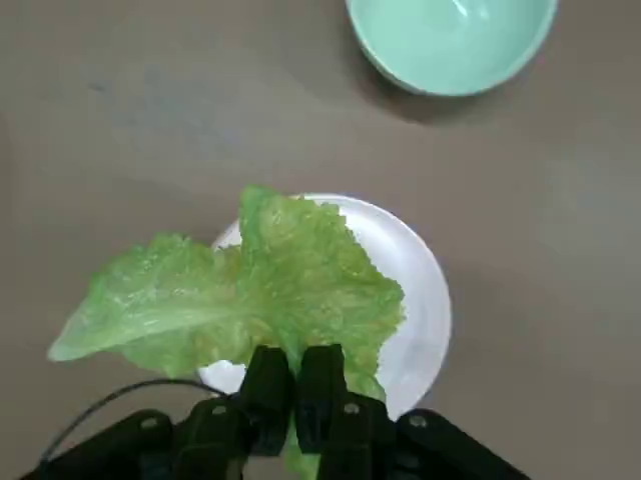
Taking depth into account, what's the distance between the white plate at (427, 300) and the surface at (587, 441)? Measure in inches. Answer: ~7.4 in
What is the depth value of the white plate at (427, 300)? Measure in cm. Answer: ~28.3 cm
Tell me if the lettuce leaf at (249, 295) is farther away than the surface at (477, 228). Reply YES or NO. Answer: NO
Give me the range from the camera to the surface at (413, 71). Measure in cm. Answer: ~24.3 cm
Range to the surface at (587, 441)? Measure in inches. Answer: ~12.4 in
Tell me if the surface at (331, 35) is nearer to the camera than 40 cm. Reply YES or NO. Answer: YES
